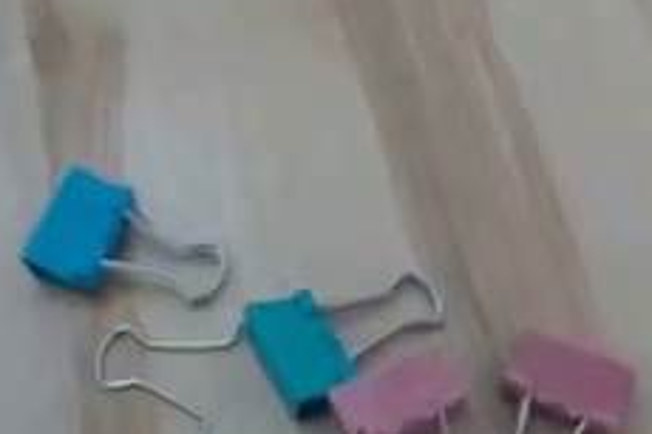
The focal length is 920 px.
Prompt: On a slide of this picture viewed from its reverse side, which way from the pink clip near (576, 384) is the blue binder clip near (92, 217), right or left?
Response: right

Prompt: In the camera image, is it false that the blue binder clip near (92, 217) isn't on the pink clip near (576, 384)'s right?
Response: no

